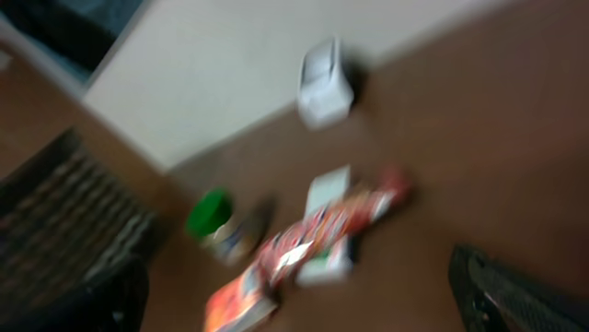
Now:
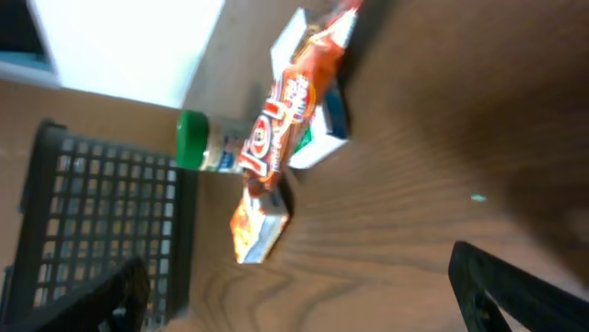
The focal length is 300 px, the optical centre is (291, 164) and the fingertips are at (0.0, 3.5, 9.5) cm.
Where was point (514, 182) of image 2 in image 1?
out of view
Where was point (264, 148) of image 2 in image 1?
[284, 258]
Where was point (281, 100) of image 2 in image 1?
[315, 227]
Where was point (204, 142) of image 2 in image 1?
[224, 220]
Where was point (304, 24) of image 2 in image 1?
[344, 181]
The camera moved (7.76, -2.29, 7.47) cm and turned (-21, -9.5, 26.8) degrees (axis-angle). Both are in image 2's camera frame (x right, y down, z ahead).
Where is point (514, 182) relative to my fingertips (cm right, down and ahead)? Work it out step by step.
Same point in image 1: out of view, so can't triangulate
Estimated depth ≈ 11.1 cm
Right of the camera ≈ 8.4 cm
Down from the camera ≈ 0.7 cm
From the fingertips = (right, down, depth) − fingertips = (8.4, 0.7, 11.1) − (0.0, 3.5, 9.5) = (8.4, -2.8, 1.6) cm
Between the fingers? no
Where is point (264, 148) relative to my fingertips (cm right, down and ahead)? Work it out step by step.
Same point in image 1: (284, 258)
Lens distortion: small
With the camera's turn undone = (284, 258) rotated by (21, 9.5, -26.8) degrees = (349, 131)
Shift in x = 349 − 264 = 85 px
Pixels from centre = 349 − 291 = 58 px
Depth = (focal length × move right − pixels from centre × move ahead) / shift = (300 × 7.76 − 58 × 7.47) / 85 = (2328 − 433.26) / 85 = 1894.74 / 85 = 22.3 cm
Right of the camera = (x − centre x) × depth / focal length = (264 − 291) × 22.3 / 300 = -2.0 cm
Down from the camera = (y − centre y) × depth / focal length = (148 − 164) × 22.3 / 300 = -1.2 cm
From the fingertips = (right, down, depth) − fingertips = (-2.0, -1.2, 22.3) − (0.0, 3.5, 9.5) = (-2.0, -4.7, 12.8) cm
Between the fingers? no
